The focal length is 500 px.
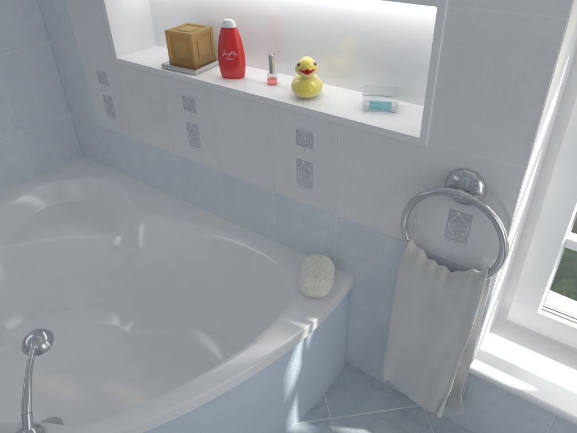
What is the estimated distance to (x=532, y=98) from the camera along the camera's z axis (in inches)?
42.4

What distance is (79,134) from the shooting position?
2.39m

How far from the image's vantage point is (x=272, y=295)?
1.77m

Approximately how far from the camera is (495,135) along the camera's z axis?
1.16 meters

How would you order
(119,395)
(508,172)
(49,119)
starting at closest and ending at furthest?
(508,172) → (119,395) → (49,119)

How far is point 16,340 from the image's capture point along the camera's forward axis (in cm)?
204

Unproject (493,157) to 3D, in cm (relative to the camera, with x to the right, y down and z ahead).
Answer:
(49, -14, 119)

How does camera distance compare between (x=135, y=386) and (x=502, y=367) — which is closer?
(x=502, y=367)

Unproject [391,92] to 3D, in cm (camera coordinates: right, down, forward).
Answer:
(29, -35, 140)

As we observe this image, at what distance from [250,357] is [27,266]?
117 centimetres

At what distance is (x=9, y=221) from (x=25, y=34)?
0.78 m

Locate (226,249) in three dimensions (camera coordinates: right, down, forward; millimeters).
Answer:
(-236, 126, 1907)

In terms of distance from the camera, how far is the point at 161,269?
2010 millimetres

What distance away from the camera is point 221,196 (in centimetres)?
193

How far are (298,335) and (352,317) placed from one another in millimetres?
367

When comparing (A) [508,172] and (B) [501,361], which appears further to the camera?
(B) [501,361]

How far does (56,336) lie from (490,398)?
1.67 metres

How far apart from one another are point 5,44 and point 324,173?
145 cm

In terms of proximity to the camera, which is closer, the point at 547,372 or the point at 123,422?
the point at 123,422

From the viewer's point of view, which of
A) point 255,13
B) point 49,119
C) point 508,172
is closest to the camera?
point 508,172

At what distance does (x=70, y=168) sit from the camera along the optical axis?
236 centimetres

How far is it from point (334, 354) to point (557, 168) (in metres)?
0.96

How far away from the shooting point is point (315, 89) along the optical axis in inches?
58.5
